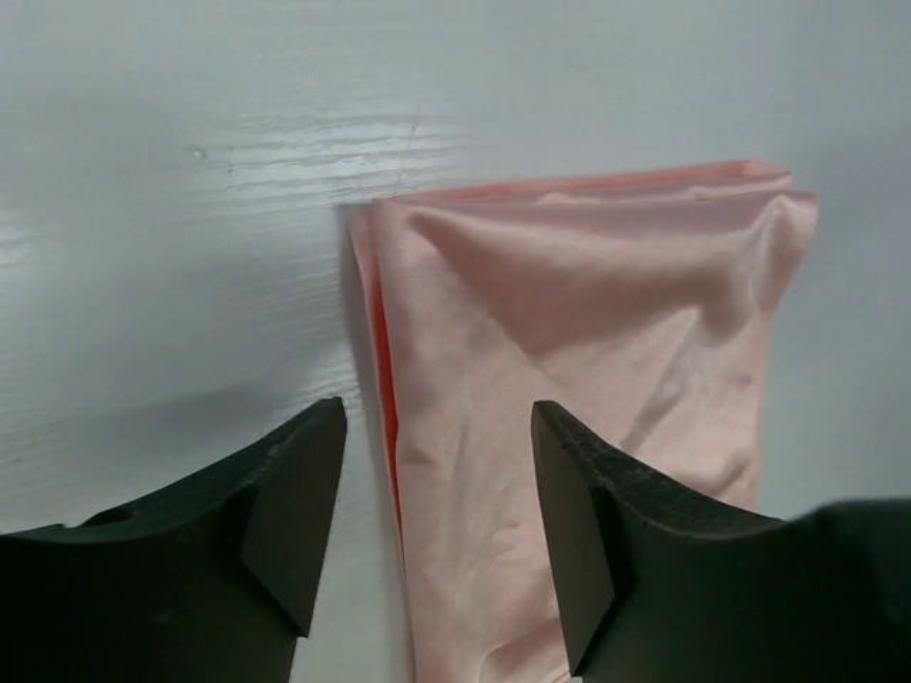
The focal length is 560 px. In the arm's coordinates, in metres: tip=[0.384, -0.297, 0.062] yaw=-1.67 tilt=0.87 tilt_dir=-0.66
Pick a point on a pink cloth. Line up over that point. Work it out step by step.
Pink cloth: pixel (615, 298)
Going straight down, the gripper lands at: (366, 375)
Offset right in the image ≈ 0.119 m
Offset up in the image ≈ 0.020 m
Image right, in the arm's axes = (cos(yaw), sin(yaw)) = (cos(-1.67), sin(-1.67)) = (-0.099, -0.995)
Image up, in the arm's axes = (-sin(yaw), cos(yaw)) = (0.995, -0.099)
Move = offset right × image right + offset up × image up = 0.119 × (-0.099, -0.995) + 0.020 × (0.995, -0.099) = (0.008, -0.120) m
Goal = tip + move = (0.384, -0.297) + (0.008, -0.120) = (0.392, -0.417) m
Length of the move = √(0.008² + (-0.120)²) = 0.120 m
Lined up to begin with (within 0.02 m)? 0.120 ≥ 0.02, so no
